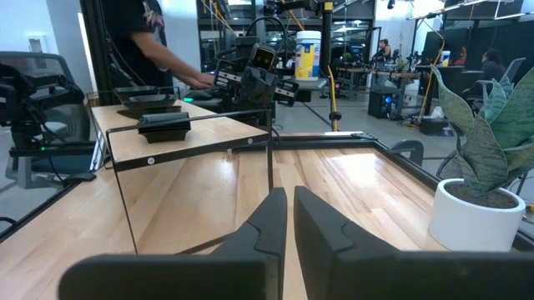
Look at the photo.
You're looking through the wrist camera. How would you move to aim straight at the potted plant at [479, 211] in centimeters? Answer: I'd say 25.4 cm to the right and 12.9 cm down.
